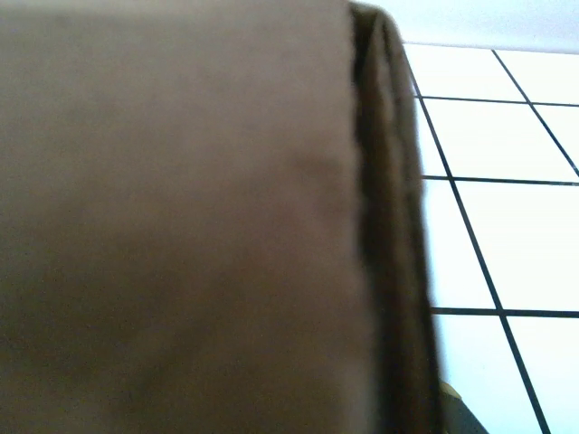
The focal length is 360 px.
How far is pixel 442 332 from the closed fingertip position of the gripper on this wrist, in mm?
118

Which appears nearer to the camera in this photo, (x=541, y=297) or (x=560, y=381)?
(x=560, y=381)

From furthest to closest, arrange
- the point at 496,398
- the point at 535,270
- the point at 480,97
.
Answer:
1. the point at 480,97
2. the point at 535,270
3. the point at 496,398

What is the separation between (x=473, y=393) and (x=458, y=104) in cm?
24.0

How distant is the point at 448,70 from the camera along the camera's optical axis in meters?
0.342

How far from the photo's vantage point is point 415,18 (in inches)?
15.11

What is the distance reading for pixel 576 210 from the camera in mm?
238

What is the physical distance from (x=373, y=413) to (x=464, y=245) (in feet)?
0.601

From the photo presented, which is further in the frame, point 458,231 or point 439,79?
point 439,79

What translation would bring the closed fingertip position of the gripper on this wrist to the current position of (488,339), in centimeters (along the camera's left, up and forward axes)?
(-9.9, -2.6, 8.6)

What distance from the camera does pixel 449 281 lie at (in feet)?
0.653

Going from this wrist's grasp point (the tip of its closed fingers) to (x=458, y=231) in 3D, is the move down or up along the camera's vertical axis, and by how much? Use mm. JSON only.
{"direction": "up", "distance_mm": 27}

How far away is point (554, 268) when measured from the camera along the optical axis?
20.8 cm

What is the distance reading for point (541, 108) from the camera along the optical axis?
31.1 cm

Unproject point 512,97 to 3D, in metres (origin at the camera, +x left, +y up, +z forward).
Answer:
(-0.202, 0.112, 0.320)

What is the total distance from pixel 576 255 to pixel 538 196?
0.157 ft

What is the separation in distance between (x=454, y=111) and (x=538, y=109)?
0.259ft

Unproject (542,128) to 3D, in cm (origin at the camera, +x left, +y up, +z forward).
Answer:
(-20.9, 7.6, 29.2)

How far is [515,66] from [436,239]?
0.839ft

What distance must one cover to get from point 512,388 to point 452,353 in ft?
0.094

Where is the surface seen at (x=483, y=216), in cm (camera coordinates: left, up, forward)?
(-12.6, 0.3, 23.0)

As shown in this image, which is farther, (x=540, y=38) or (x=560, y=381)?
(x=540, y=38)

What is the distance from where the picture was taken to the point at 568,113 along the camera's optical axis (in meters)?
0.308

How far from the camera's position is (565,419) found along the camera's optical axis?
15.8 cm

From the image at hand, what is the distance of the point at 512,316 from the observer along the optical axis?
18.8cm

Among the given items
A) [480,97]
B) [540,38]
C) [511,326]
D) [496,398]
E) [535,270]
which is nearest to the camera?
[496,398]
